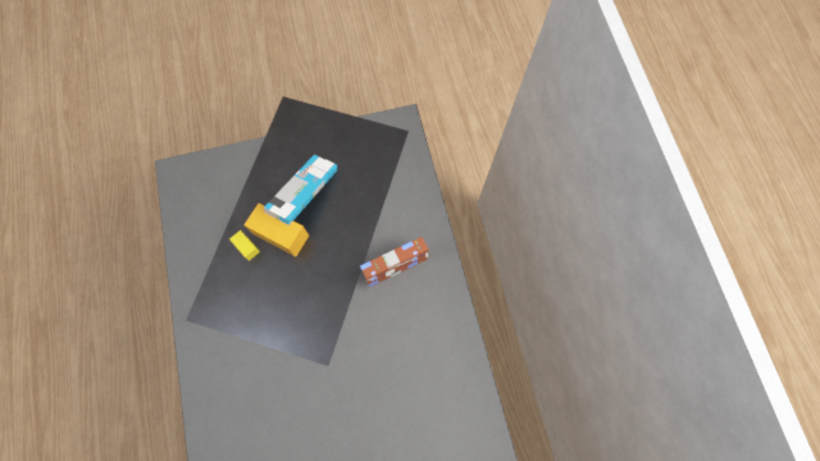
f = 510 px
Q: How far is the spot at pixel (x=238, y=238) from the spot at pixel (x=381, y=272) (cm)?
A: 28.0
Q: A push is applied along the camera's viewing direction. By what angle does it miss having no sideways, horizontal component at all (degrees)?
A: 17
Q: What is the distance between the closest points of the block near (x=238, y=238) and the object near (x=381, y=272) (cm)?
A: 20.3
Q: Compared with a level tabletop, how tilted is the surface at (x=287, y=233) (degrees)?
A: 1
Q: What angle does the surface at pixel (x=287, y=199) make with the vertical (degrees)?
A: 67
